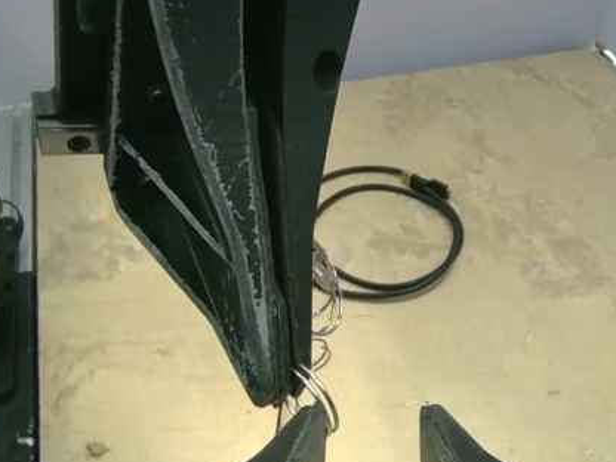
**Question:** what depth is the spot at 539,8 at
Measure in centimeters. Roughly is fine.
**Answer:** The spot at 539,8 sits about 84 cm away.

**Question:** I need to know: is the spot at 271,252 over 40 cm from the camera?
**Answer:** No

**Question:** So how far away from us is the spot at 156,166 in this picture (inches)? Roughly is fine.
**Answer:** Its depth is about 7 in.

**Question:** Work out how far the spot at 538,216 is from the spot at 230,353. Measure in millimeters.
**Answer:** That's roughly 516 mm.

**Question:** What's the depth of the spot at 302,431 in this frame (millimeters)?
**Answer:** 112 mm or so.

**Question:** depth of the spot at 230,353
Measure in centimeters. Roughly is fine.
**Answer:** The depth is 17 cm.

